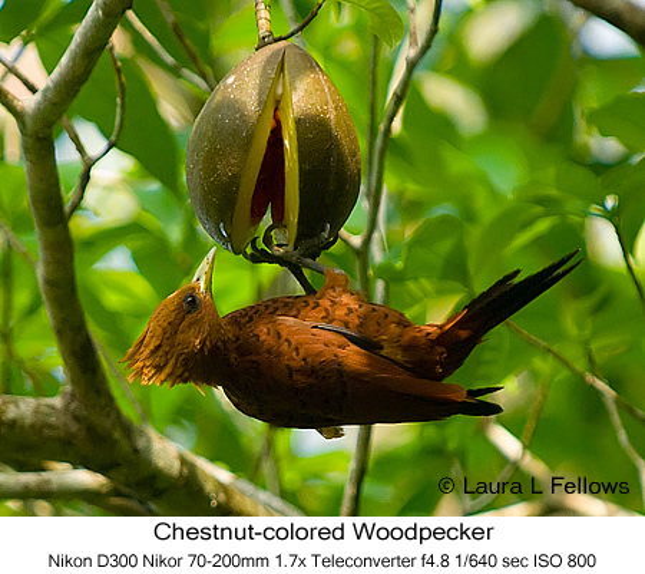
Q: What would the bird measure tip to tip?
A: Roughly 205mm
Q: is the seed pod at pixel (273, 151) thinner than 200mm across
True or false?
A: True
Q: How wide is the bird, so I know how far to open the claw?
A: Roughly 72mm
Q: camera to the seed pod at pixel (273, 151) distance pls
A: Roughly 592mm
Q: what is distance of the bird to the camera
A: Roughly 625mm
